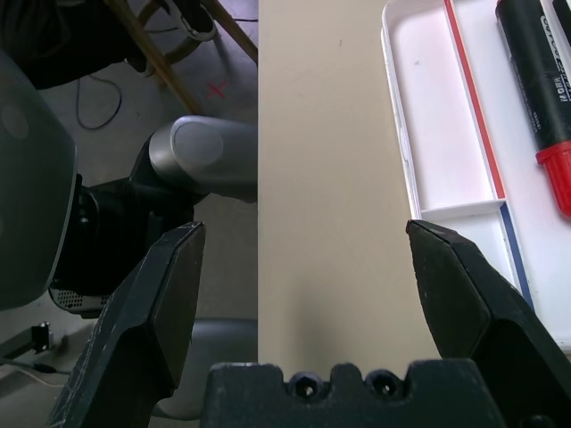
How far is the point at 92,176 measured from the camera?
1264 mm

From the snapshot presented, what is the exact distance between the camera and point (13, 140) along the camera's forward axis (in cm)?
17.8

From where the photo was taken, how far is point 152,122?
1.254m

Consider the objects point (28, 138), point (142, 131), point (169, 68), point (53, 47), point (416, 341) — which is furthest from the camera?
point (142, 131)

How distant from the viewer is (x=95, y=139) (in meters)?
1.331

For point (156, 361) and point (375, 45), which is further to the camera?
point (375, 45)

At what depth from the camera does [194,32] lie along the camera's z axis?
0.969 metres

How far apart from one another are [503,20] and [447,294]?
0.168 m

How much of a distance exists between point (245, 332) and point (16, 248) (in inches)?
9.32

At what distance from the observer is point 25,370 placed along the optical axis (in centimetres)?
108.5

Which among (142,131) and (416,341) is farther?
(142,131)

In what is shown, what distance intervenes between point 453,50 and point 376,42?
0.150ft

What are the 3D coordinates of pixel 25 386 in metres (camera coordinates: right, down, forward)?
(-0.781, 0.530, 1.065)

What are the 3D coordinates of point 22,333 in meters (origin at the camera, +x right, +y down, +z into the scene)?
(-0.778, 0.361, 1.049)

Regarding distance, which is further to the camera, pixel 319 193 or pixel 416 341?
pixel 319 193

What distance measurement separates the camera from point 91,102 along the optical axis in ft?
4.666

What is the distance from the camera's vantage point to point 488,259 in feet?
0.507

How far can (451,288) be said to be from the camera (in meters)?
0.093

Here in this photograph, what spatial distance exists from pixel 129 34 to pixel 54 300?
2.825 ft

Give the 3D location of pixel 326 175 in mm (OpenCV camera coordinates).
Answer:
(26, -22, 199)

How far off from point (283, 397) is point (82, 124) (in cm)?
159.9

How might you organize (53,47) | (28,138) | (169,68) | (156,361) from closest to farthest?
(156,361) < (28,138) < (53,47) < (169,68)

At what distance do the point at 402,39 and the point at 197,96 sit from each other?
1.119 metres
